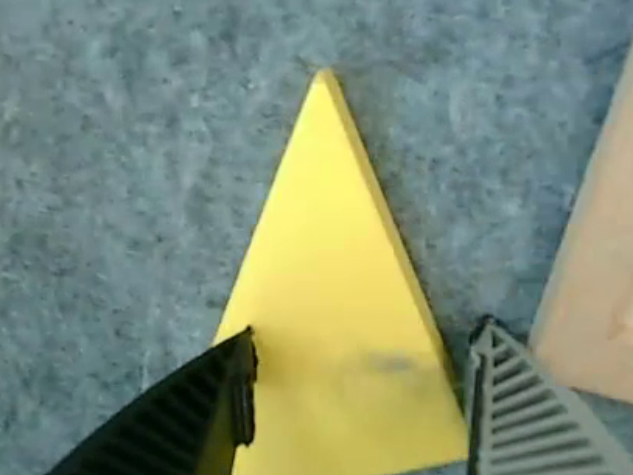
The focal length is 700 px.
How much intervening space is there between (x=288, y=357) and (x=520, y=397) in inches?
1.58

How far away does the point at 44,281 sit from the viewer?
5.06 inches

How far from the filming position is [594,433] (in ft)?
0.303

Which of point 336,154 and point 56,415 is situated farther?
point 56,415

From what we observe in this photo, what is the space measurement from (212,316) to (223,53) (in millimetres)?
46

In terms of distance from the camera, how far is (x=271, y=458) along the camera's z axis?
130 mm

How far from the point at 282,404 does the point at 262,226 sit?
0.033 m

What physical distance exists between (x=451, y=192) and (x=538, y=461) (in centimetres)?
4.2

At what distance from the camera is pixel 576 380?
0.109 metres

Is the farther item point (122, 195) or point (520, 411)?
point (122, 195)

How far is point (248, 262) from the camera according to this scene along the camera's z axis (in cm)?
11.8

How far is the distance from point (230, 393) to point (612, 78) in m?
0.074

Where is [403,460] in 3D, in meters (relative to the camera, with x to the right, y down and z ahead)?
(0.015, 0.040, 0.125)

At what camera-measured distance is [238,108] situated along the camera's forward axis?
111mm

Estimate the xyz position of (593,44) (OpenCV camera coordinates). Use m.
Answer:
(0.039, -0.027, 0.100)

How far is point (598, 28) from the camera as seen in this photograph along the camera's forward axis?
0.326 ft

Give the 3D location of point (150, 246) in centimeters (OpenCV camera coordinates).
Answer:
(-2.9, 0.2, 12.2)

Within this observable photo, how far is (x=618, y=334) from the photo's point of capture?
0.108 m

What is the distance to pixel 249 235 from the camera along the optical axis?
0.389ft

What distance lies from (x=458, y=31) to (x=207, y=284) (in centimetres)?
5.8
